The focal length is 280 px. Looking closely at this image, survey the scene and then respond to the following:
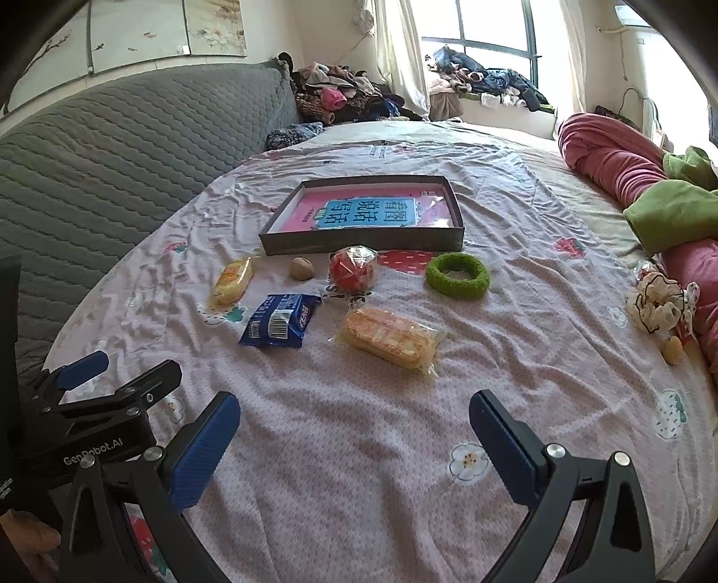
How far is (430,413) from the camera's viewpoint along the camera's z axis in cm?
19.7

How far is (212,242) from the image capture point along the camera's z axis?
473mm

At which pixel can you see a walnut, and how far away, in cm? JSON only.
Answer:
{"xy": [300, 268], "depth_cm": 35.4}

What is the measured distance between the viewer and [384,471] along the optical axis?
169 mm

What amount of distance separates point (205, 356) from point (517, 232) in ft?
1.536

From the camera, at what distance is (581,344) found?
0.213 meters

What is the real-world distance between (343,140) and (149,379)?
1.212m

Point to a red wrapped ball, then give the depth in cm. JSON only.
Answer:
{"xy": [353, 269], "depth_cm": 28.3}

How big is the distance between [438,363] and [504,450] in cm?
15.8

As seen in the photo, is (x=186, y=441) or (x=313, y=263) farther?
(x=313, y=263)

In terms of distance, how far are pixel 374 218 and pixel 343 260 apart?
19.0 cm

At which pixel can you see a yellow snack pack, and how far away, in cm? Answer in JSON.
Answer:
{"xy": [231, 280], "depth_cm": 33.2}

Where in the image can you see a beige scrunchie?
(657, 306)

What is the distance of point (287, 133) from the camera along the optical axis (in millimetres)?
1137

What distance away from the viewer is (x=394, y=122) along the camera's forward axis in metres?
1.386

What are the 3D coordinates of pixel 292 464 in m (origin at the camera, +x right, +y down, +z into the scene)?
(-0.047, 0.111, 0.178)

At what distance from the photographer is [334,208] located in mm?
494

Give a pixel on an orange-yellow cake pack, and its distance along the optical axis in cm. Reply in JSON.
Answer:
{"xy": [389, 338], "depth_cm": 22.9}

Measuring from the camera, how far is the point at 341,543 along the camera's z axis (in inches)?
5.27

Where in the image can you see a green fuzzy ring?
[458,275]

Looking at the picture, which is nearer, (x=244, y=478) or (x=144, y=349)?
(x=244, y=478)

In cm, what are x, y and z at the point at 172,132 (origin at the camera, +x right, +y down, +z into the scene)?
(-63.3, -62.3, 62.9)

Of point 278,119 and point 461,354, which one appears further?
point 278,119
